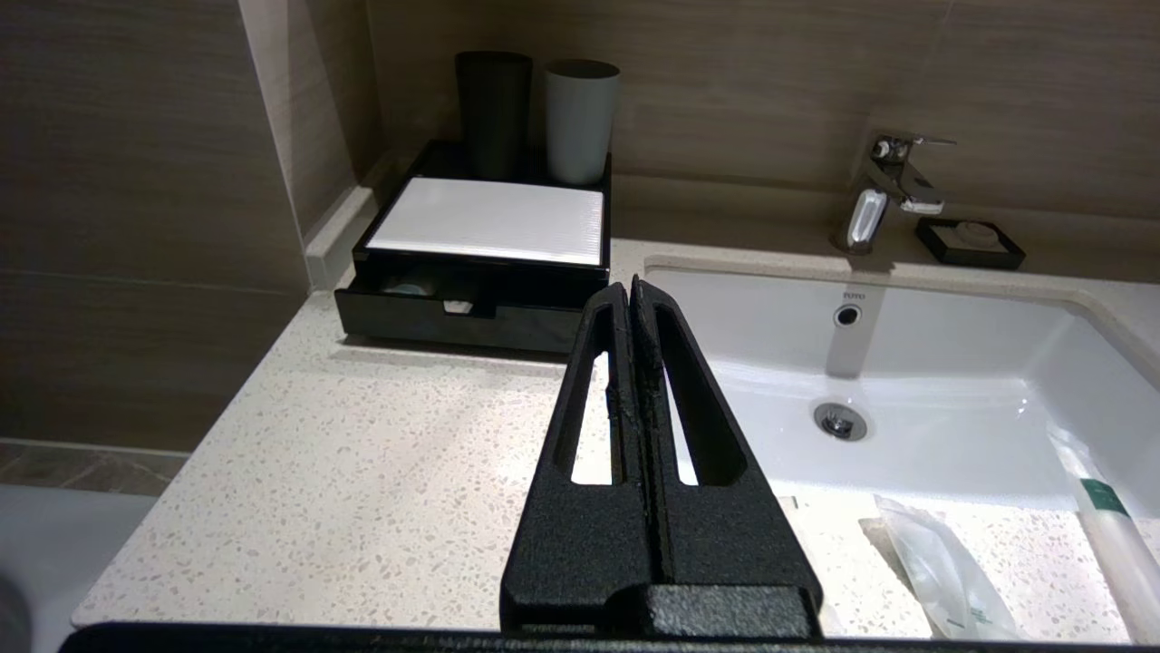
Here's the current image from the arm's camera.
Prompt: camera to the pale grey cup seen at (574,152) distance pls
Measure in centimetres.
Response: 59.4

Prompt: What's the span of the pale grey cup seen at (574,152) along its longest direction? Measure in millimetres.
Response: 125

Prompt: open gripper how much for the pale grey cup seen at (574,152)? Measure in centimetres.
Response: 6.4

